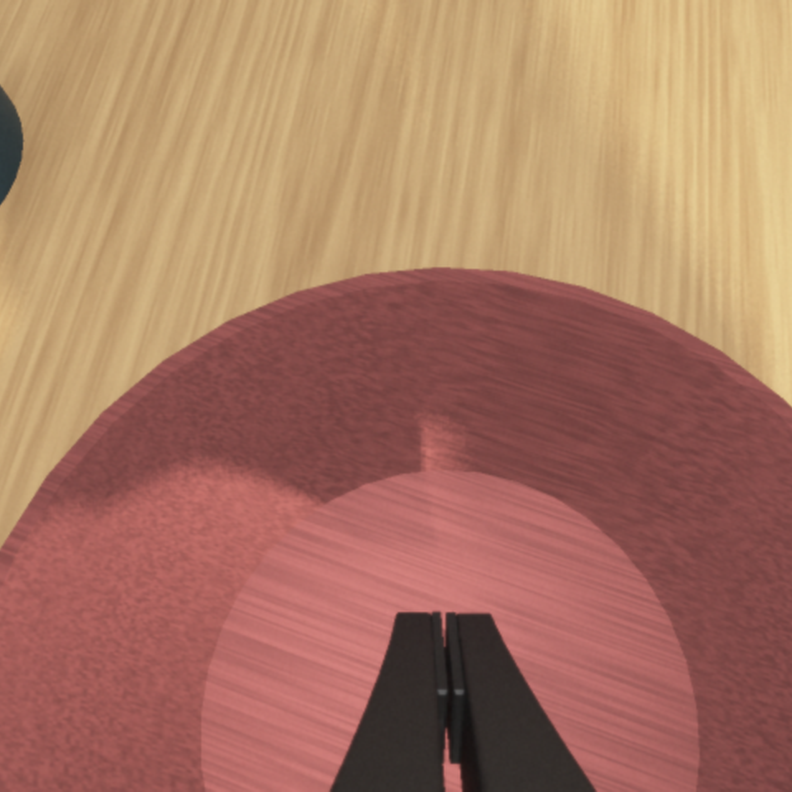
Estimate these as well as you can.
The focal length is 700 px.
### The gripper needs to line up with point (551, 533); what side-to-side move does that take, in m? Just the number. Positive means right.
0.023

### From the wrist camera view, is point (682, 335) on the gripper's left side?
No

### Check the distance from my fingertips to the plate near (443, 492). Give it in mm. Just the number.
33

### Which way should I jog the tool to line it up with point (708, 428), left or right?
right

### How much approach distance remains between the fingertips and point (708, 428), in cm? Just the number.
2.5

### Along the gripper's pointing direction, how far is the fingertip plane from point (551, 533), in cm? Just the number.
2.6

